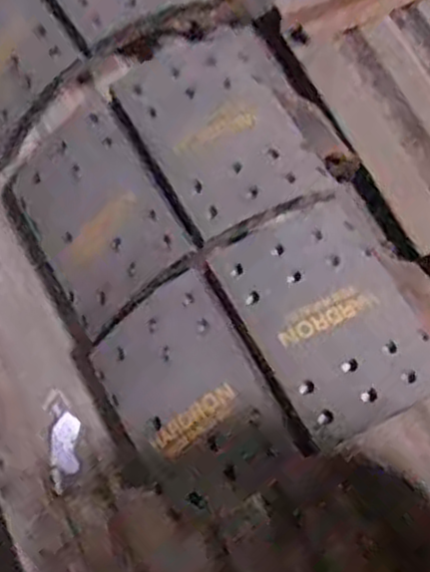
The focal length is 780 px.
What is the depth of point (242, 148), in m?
0.731
